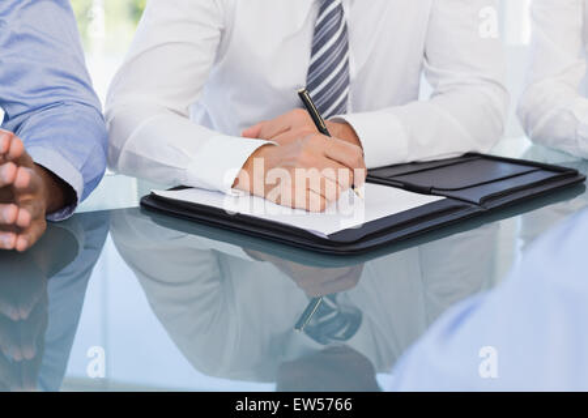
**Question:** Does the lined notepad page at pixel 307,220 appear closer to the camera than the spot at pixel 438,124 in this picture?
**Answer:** Yes.

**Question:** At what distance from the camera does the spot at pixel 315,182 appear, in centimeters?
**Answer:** Approximately 119.9 centimeters.

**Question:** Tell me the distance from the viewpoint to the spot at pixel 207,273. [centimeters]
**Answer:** Approximately 106.2 centimeters.

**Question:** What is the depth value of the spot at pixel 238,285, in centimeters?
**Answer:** Approximately 102.8 centimeters.

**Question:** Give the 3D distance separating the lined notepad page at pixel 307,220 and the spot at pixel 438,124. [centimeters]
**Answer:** Approximately 47.0 centimeters.

